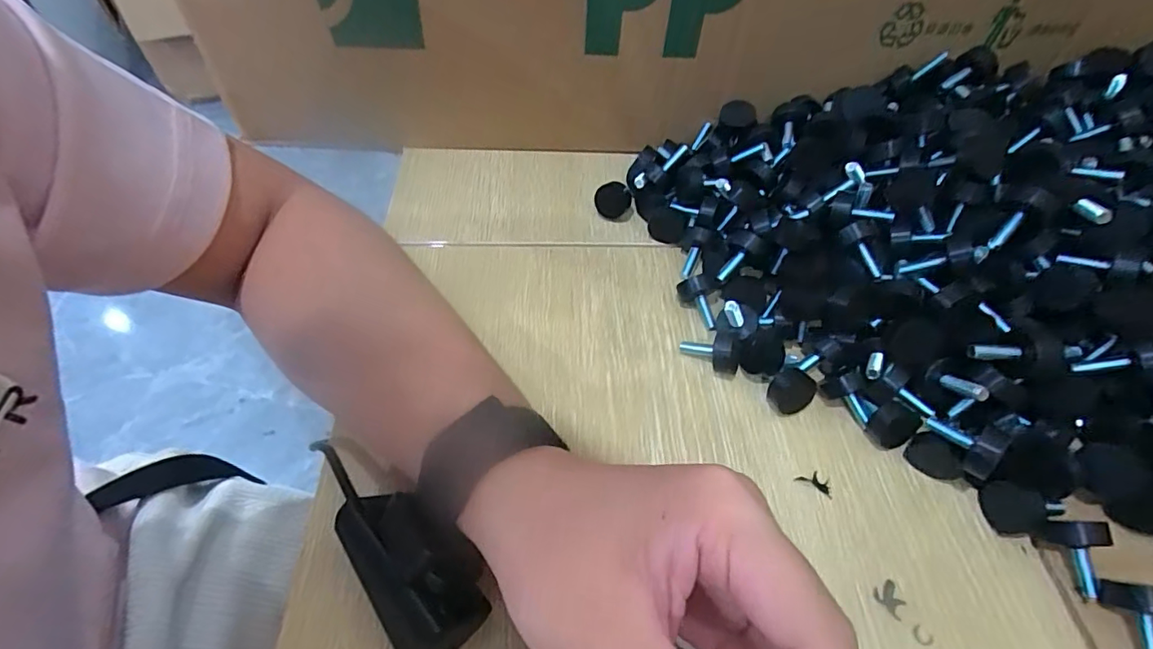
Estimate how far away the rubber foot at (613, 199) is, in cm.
38.4
